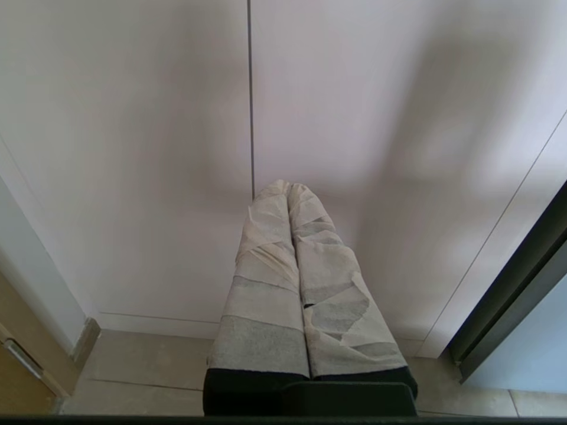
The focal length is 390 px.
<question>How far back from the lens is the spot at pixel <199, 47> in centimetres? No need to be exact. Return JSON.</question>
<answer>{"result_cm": 52}</answer>
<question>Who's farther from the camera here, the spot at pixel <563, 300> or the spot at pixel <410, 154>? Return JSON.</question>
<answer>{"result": "spot at pixel <563, 300>"}</answer>
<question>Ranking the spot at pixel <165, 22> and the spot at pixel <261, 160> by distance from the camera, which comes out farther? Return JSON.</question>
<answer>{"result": "spot at pixel <261, 160>"}</answer>
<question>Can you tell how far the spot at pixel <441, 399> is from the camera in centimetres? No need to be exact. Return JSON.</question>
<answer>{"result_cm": 108}</answer>
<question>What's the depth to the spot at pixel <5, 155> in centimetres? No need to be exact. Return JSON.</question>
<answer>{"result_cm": 64}</answer>
